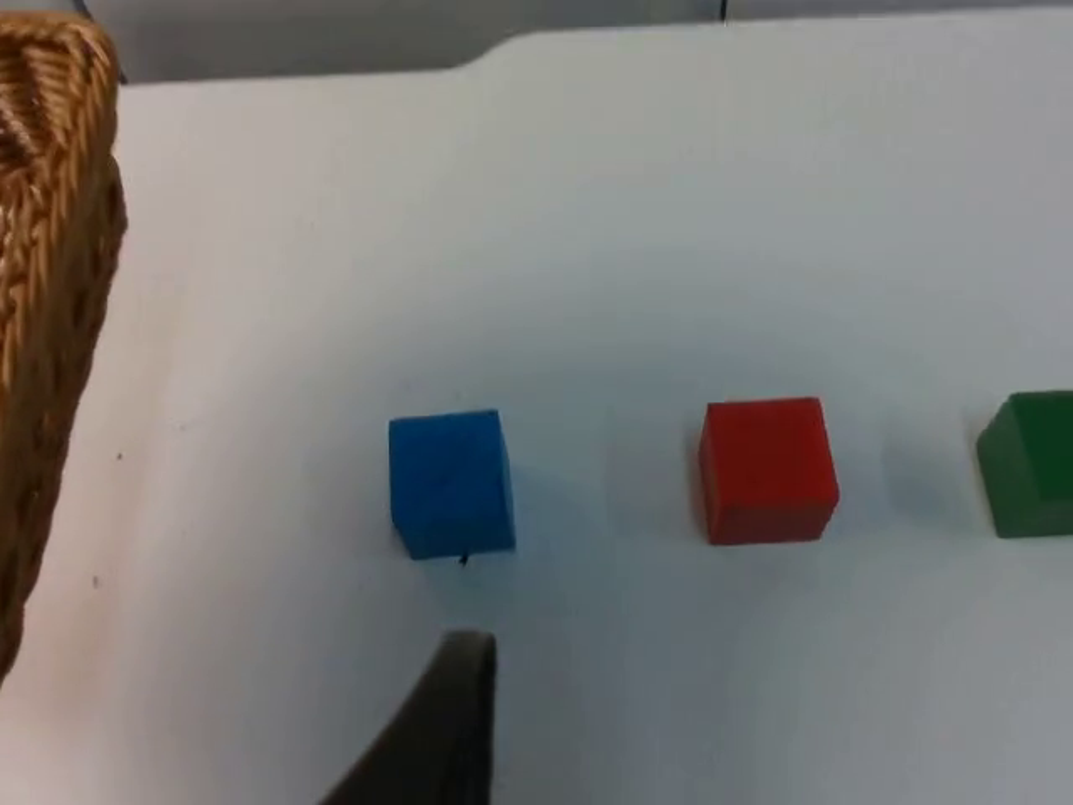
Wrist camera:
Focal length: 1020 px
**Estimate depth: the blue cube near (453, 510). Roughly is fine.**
I'd say 408 mm.

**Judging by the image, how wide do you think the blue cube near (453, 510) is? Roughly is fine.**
Around 48 mm, I'd say.

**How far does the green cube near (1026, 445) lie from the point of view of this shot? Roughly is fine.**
Somewhere near 413 mm.

